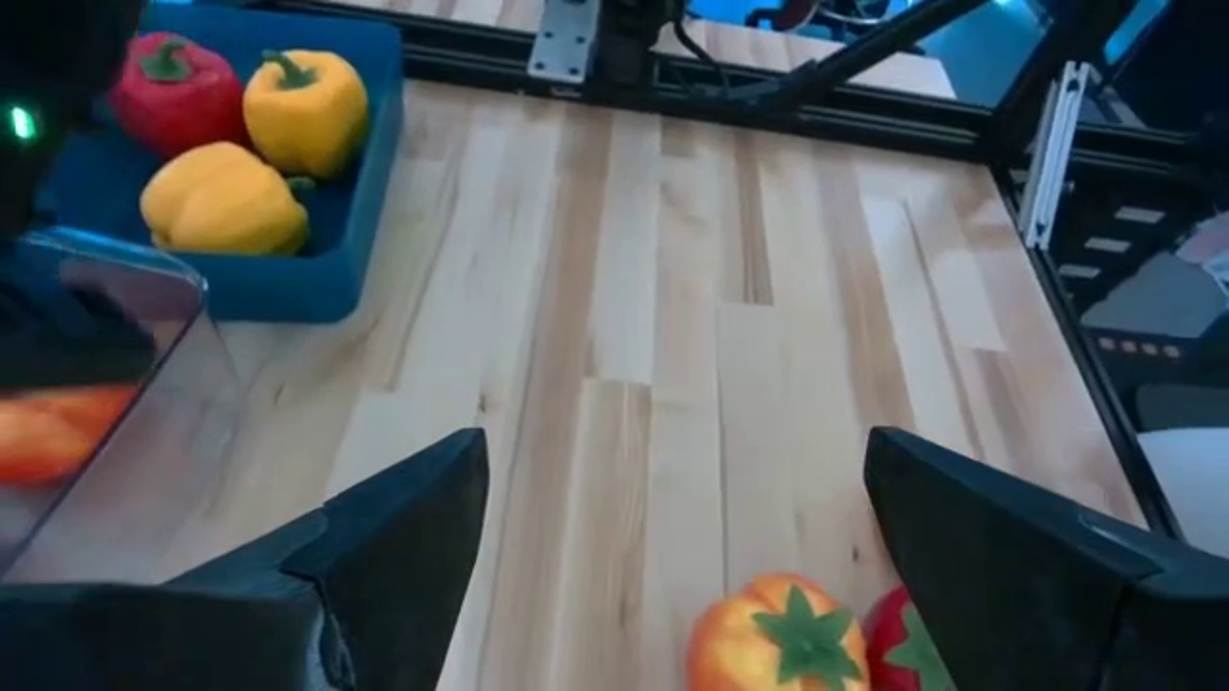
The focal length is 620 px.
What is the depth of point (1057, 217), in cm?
62.2
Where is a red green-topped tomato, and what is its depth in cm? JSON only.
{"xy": [903, 655], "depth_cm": 26.8}
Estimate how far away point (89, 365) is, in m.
0.202
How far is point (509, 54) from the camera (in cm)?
57.1
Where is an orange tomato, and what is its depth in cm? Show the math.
Location: (778, 642)
Edge pixels: (692, 632), (861, 632)
Size in the image = 861 − 692 = 169 px
True size ≈ 7.3 cm
Depth = focal length × true size ÷ size in the image = 620 × 7.3 ÷ 169 = 26.8 cm
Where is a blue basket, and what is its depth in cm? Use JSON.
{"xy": [265, 288], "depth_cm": 35.7}
